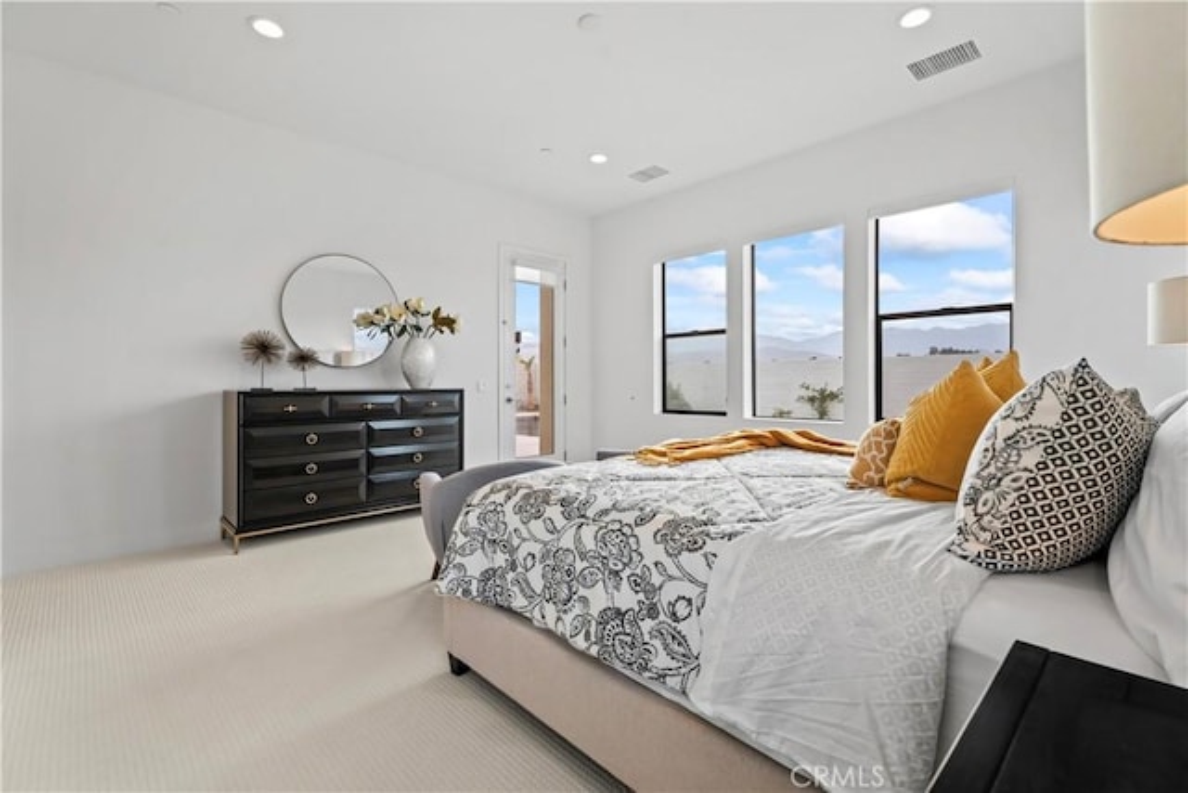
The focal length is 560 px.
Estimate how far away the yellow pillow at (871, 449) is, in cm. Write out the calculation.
Endpoints: (883, 419), (863, 488)
Physical span ≈ 25.0 cm
Apparent span = sqrt((883 - 863)^2 + (488 - 419)^2) = 72 px
Distance = focal length * physical span / apparent span = 560 * 25.0 / 72 = 194.4 cm
